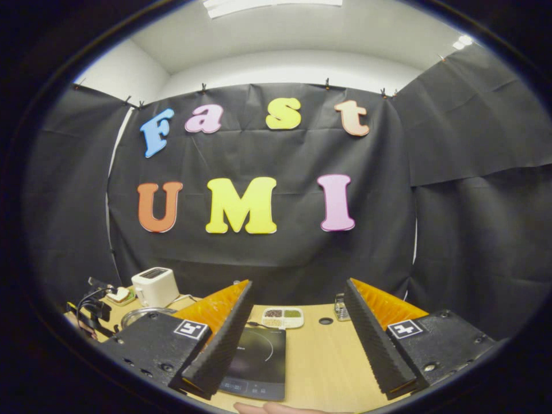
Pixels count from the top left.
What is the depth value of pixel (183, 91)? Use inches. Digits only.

39.6

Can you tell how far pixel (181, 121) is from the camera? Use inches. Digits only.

37.4

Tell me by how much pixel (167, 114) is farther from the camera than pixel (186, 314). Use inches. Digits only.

33.8

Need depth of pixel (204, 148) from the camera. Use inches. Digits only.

36.9

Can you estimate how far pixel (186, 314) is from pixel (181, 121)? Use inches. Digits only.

48.9

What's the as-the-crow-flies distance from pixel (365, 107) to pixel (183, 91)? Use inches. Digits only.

51.6

